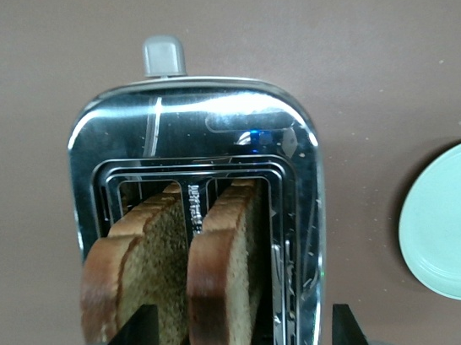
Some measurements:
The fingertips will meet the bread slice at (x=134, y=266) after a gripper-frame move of 5.9 cm left, 2.1 cm up and 1.0 cm forward.
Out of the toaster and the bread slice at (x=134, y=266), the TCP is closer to the bread slice.
